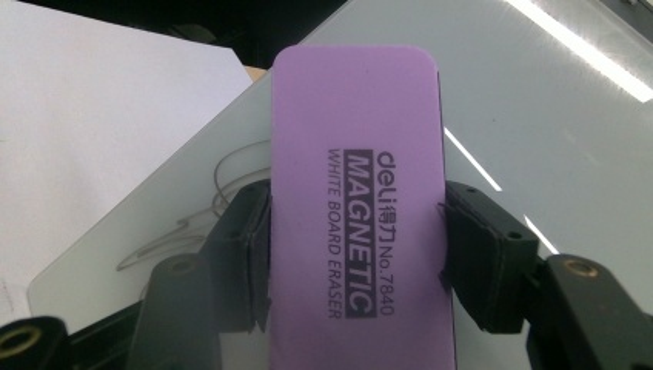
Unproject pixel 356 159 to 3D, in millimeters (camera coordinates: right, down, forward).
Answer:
(8, -6, 85)

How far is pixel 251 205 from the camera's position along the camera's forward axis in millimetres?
80

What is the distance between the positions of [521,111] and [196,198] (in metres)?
0.15

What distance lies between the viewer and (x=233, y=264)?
0.07 metres

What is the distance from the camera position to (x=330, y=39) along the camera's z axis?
155 millimetres

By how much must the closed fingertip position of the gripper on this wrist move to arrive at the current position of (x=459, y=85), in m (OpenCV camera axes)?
(0.047, -0.048, 0.027)

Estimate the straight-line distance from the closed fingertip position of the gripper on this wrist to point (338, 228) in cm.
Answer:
3.0

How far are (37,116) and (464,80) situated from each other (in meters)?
0.31

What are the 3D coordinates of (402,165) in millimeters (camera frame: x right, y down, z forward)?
(19, -5, 85)

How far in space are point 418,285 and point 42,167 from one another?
0.28 meters

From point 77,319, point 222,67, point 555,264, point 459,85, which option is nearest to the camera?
point 555,264

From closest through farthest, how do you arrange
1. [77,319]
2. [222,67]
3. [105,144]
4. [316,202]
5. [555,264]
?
[555,264], [316,202], [77,319], [105,144], [222,67]

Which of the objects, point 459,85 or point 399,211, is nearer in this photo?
point 399,211

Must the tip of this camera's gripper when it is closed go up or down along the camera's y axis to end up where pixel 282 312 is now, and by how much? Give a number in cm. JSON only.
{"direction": "down", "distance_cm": 2.6}

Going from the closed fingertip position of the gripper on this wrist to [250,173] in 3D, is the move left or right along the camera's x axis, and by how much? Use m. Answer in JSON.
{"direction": "left", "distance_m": 0.043}

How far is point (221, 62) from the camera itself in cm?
46.8

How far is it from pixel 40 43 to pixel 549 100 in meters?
0.40

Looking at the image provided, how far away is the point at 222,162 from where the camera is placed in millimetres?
157

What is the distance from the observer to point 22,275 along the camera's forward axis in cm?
20.0

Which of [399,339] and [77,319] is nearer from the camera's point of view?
[399,339]

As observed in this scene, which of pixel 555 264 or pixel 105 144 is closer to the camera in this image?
pixel 555 264

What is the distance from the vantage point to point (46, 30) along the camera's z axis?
0.32 m

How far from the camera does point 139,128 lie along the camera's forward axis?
12.46 inches

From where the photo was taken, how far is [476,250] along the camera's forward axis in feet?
0.24

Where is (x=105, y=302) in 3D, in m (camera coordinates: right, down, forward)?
(-0.113, 0.061, 0.171)

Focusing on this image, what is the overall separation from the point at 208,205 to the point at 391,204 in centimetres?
10.2

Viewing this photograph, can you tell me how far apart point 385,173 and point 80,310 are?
18.6cm
